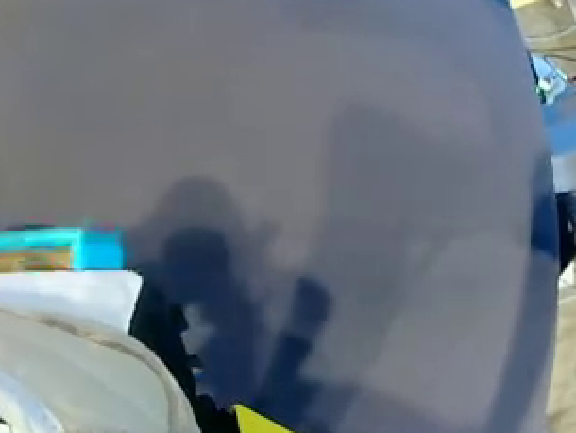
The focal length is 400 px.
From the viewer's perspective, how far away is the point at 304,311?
0.44m

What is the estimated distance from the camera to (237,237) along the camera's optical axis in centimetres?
43.2

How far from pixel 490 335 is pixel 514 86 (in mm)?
377

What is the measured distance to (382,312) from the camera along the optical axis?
0.46 metres

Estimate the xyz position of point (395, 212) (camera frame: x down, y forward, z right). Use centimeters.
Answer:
(-0.6, 47.6, 13.2)

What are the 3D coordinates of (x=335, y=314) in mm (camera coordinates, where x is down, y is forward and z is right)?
(111, 451, 57)

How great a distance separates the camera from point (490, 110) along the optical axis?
0.53 meters

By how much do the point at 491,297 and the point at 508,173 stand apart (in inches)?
7.01

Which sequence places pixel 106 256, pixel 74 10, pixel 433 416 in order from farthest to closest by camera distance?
pixel 433 416 > pixel 74 10 > pixel 106 256

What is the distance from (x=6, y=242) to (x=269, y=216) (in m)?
0.27

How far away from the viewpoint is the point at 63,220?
15.39 inches

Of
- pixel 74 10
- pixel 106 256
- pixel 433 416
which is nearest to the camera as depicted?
pixel 106 256

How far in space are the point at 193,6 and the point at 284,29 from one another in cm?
11.6

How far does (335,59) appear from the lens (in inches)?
18.72

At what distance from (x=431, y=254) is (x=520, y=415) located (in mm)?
333

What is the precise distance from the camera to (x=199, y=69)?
438mm

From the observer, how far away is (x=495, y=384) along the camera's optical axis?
50.0cm

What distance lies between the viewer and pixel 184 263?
418mm

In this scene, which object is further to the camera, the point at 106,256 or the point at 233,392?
the point at 233,392

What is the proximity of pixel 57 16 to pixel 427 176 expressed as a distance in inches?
20.21

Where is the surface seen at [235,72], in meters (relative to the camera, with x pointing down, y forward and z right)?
(-0.169, 0.447, -0.056)

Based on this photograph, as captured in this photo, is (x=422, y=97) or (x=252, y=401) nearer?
(x=252, y=401)
